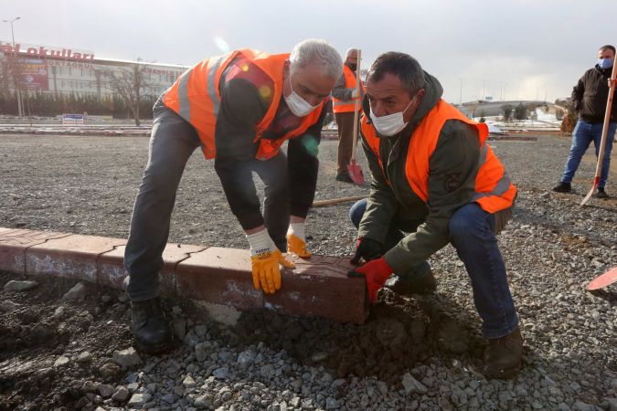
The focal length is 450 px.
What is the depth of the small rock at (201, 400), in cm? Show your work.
Edge pixels: (193, 402), (212, 402)
Real size ≈ 7.6 cm
Size in the image = 212 - 193 = 19 px
Distance = focal length × real size / size in the image = 450 × 7.6 / 19 = 180.0 cm
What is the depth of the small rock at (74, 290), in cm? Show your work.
Edge pixels: (63, 300), (83, 283)
Real size ≈ 14.5 cm
Size in the image = √((83 - 63)² + (300 - 283)²) = 26 px
Distance = focal length × real size / size in the image = 450 × 14.5 / 26 = 251.0 cm
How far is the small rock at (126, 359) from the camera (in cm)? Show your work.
Edge pixels: (114, 361), (139, 355)
Real size ≈ 11.6 cm
Size in the image = √((139 - 114)² + (361 - 355)²) = 26 px
Distance = focal length × real size / size in the image = 450 × 11.6 / 26 = 200.8 cm
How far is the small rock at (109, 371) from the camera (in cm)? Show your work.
Edge pixels: (98, 371), (120, 371)
Real size ≈ 9.4 cm
Size in the image = 120 - 98 = 22 px
Distance = focal length × real size / size in the image = 450 × 9.4 / 22 = 192.3 cm
